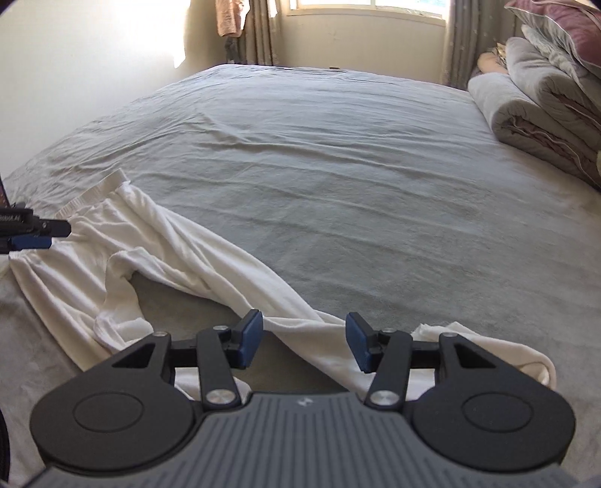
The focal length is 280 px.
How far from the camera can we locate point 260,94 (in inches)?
29.61

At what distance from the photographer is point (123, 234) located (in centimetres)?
26.6

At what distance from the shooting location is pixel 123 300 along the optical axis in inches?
7.22

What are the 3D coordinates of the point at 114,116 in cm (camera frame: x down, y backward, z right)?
(-49.3, -76.9, -69.9)

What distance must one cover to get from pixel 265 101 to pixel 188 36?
72.78 inches

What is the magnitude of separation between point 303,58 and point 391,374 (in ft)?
8.728

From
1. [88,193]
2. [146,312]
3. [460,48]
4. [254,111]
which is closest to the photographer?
[146,312]

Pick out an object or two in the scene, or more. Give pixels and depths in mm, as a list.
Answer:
- trousers (187, 255): 206 mm

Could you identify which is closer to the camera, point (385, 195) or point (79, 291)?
point (79, 291)

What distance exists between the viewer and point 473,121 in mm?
621

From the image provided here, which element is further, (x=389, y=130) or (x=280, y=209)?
(x=389, y=130)

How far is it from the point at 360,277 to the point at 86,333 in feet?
0.726

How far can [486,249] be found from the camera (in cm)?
24.9

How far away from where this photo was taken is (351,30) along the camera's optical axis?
1783 mm

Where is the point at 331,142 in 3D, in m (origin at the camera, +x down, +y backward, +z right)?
(-0.179, -0.438, 0.046)

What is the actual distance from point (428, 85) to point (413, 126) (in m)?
0.763

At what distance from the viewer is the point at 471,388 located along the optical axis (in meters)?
0.052

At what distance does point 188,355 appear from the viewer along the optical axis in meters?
0.082
